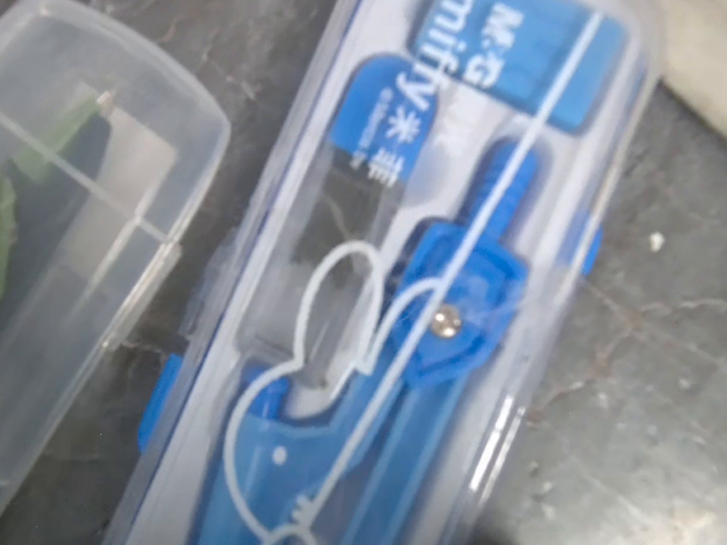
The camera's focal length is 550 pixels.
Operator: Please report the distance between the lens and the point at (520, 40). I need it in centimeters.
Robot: Close to 9.1 cm.
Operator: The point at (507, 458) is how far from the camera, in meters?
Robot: 0.102 m, roughly.
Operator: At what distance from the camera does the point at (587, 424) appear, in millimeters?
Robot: Estimated at 105 mm.
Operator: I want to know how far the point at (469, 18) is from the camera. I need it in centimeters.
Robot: 9.0 cm.
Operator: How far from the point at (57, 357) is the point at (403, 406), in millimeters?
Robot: Looks like 54 mm.
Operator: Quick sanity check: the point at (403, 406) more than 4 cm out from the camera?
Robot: Yes.
